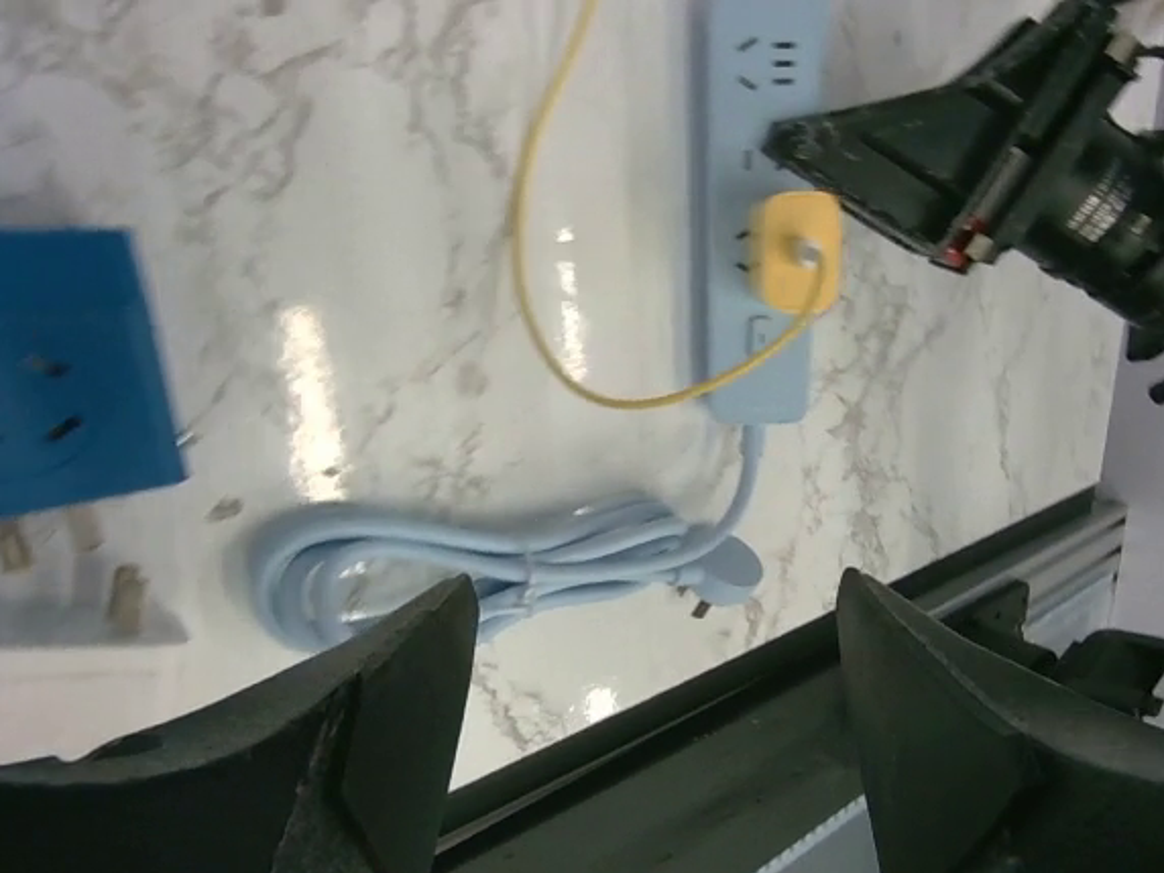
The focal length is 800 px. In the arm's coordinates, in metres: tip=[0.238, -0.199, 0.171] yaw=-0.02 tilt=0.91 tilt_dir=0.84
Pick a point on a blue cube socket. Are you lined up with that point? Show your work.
Blue cube socket: pixel (88, 428)
Where the gripper would land if lowered vertically: (351, 460)
Gap right in the image ≈ -0.077 m
Gap up in the image ≈ 0.026 m
Image right, in the arm's axes = (cos(yaw), sin(yaw)) = (cos(-0.02), sin(-0.02)) = (1.000, -0.020)
Image up, in the arm's axes = (-sin(yaw), cos(yaw)) = (0.020, 1.000)
Move = gap right · image right + gap up · image up = -0.077 · (1.000, -0.020) + 0.026 · (0.020, 1.000) = (-0.076, 0.028) m
Target = tip + move = (0.238, -0.199) + (-0.076, 0.028) = (0.162, -0.171) m
Distance to move = √((-0.076)² + 0.028²) = 0.081 m
Lined up (within 0.02 m)? 0.081 ≥ 0.02, so no
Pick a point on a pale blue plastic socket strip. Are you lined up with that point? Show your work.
Pale blue plastic socket strip: pixel (758, 45)
Where the gripper would land if lowered vertically: (351, 460)
Gap right in the image ≈ 0.156 m
Gap up in the image ≈ 0.147 m
Image right, in the arm's axes = (cos(yaw), sin(yaw)) = (cos(-0.02), sin(-0.02)) = (1.000, -0.020)
Image up, in the arm's axes = (-sin(yaw), cos(yaw)) = (0.020, 1.000)
Move = gap right · image right + gap up · image up = 0.156 · (1.000, -0.020) + 0.147 · (0.020, 1.000) = (0.159, 0.144) m
Target = tip + move = (0.238, -0.199) + (0.159, 0.144) = (0.397, -0.055) m
Distance to move = √(0.159² + 0.144²) = 0.215 m
Lined up (within 0.02 m)? 0.215 ≥ 0.02, so no
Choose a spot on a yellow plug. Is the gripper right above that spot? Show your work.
Yellow plug: pixel (798, 222)
Where the gripper would land if lowered vertically: (351, 460)
Gap right in the image ≈ 0.141 m
Gap up in the image ≈ 0.079 m
Image right, in the arm's axes = (cos(yaw), sin(yaw)) = (cos(-0.02), sin(-0.02)) = (1.000, -0.020)
Image up, in the arm's axes = (-sin(yaw), cos(yaw)) = (0.020, 1.000)
Move = gap right · image right + gap up · image up = 0.141 · (1.000, -0.020) + 0.079 · (0.020, 1.000) = (0.143, 0.076) m
Target = tip + move = (0.238, -0.199) + (0.143, 0.076) = (0.381, -0.123) m
Distance to move = √(0.143² + 0.076²) = 0.162 m
Lined up (within 0.02 m)? 0.162 ≥ 0.02, so no
